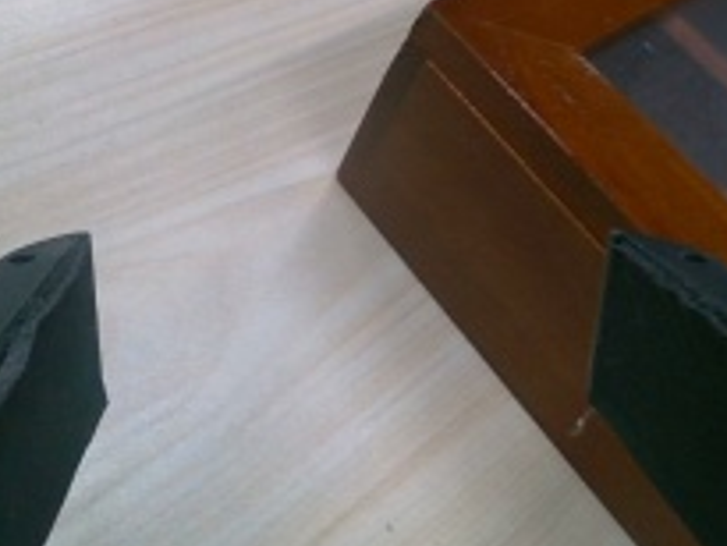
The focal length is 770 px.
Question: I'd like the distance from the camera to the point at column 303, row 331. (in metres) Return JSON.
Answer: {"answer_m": 0.176}

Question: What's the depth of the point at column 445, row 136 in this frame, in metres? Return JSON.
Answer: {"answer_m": 0.165}

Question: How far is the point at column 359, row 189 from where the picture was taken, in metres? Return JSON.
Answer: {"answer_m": 0.193}

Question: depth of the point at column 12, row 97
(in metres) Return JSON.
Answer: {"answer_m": 0.180}

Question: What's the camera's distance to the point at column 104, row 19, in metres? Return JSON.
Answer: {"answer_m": 0.200}

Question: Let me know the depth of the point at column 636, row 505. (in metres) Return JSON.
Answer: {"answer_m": 0.174}

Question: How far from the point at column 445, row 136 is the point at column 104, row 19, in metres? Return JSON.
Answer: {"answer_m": 0.102}

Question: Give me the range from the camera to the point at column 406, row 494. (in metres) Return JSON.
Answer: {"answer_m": 0.167}

